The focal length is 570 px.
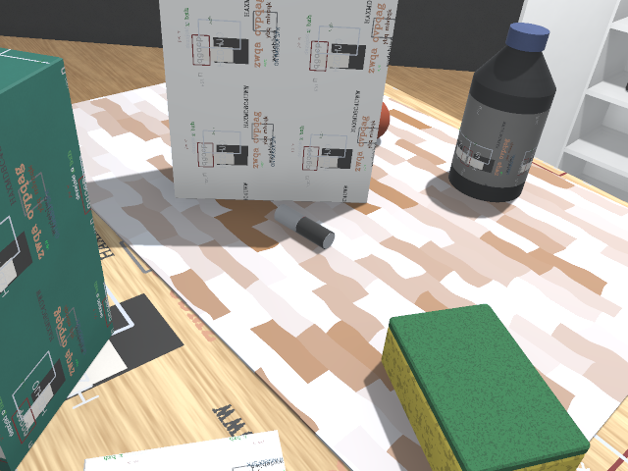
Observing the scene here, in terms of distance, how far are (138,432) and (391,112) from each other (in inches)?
17.62

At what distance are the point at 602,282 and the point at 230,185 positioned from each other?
11.41 inches

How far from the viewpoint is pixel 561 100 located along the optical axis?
63.33 inches

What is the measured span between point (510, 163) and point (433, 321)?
210 millimetres

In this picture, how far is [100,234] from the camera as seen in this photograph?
0.421 meters

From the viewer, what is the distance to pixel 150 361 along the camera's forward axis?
0.330 metres

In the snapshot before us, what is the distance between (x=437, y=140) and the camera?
583mm

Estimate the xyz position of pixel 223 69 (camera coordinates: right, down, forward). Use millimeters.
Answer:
(-64, -117, 402)

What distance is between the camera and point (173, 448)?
256mm

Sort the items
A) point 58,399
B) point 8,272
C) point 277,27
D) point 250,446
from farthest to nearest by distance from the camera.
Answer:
point 277,27, point 58,399, point 250,446, point 8,272

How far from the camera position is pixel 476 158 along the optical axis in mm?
479

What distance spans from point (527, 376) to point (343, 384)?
0.322 feet

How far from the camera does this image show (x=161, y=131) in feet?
1.815

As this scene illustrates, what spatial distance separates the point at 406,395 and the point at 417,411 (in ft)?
0.043

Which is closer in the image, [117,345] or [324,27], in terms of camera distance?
[117,345]

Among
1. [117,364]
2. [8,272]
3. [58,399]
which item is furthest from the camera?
[117,364]

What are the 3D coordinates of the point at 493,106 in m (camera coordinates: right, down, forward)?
(0.141, -0.101, 0.451)

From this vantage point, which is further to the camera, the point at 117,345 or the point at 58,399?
the point at 117,345

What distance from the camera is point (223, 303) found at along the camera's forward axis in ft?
1.212

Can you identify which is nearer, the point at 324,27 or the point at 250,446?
the point at 250,446

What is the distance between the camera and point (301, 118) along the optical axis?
16.85 inches

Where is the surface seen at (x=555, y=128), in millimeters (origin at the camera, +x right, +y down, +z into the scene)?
(702, -312, 1663)

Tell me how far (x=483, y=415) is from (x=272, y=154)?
0.834 ft
